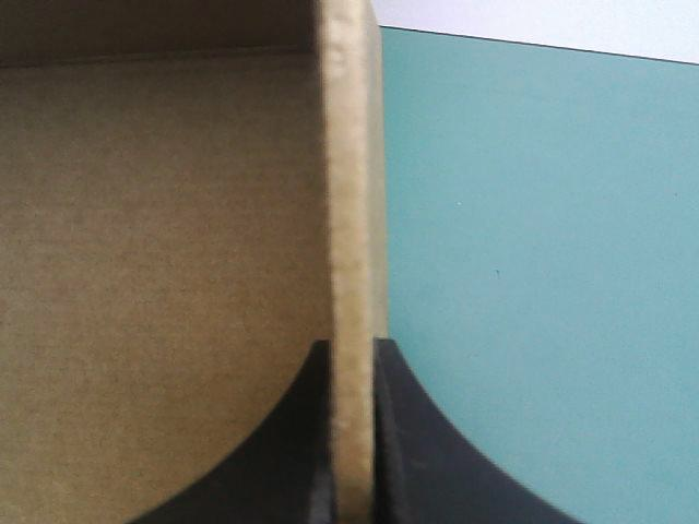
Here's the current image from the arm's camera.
The spot at (172, 70) lies at roughly 168 millimeters from the camera.
From where the picture was taken, the spot at (465, 66) is about 480 millimeters away.
Comparing the spot at (646, 250) and the spot at (108, 70), the more distant object is the spot at (646, 250).
